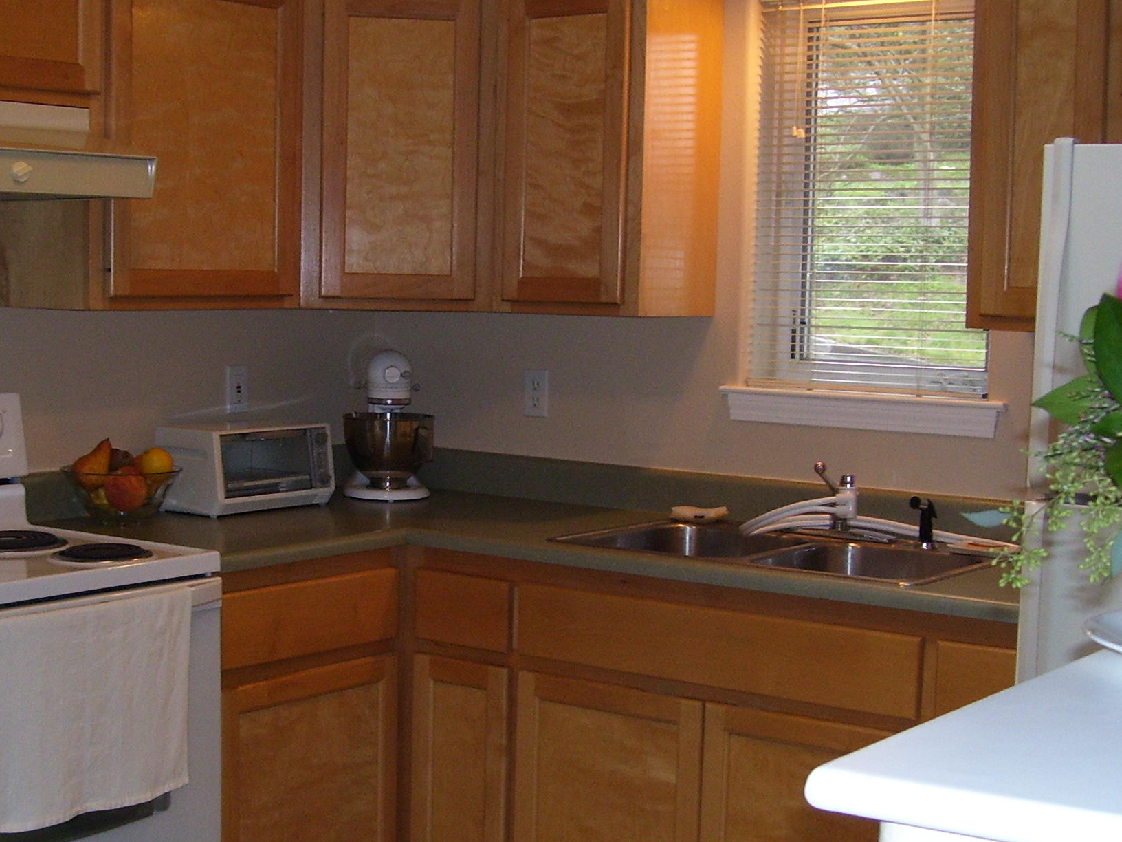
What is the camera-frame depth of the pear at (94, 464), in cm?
406.0
